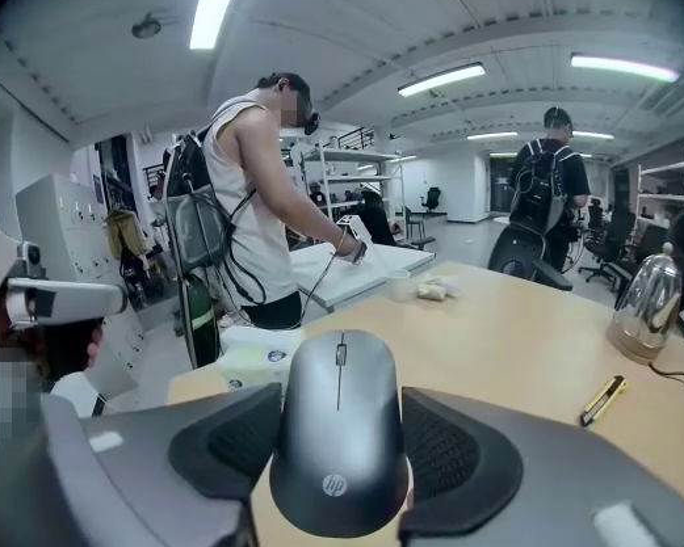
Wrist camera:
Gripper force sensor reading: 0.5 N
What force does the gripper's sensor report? The gripper's force sensor reports 0.5 N.
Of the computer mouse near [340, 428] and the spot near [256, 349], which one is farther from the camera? the spot near [256, 349]
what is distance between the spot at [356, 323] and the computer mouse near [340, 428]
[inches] roughly 15.7 inches
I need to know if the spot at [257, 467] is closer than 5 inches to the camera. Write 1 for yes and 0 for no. 1
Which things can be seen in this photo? In view are a computer mouse, a utility knife, a shiny metal kettle, a wooden table, a white table, two people wearing backpacks, lockers, shelves, office chairs and ceiling lights.
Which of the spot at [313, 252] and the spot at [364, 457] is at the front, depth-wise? the spot at [364, 457]
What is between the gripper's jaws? The gripper is holding a dark grey HP computer mouse.
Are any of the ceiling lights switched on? Yes, several ceiling lights are on.
